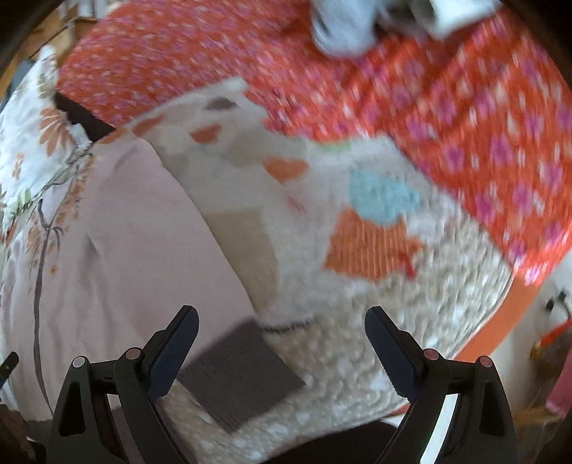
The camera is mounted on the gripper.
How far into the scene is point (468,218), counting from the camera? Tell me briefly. The camera is separated from point (468,218) by 20.4 cm.
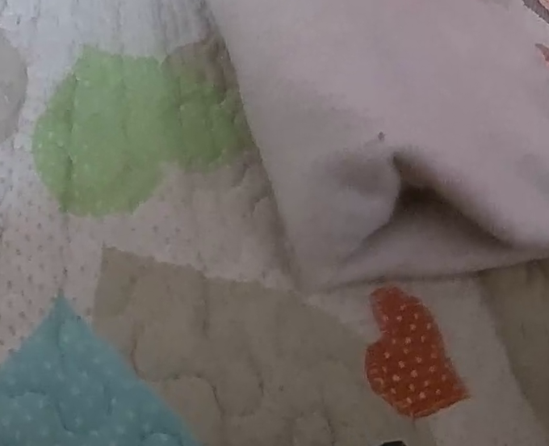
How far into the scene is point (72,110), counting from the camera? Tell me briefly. The camera is separated from point (72,110) by 18.5 cm.
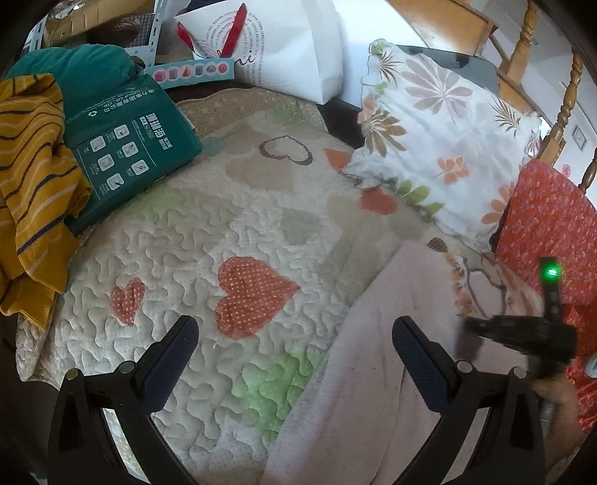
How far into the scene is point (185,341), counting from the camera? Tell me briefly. The camera is separated from point (185,341) by 8.9 cm.
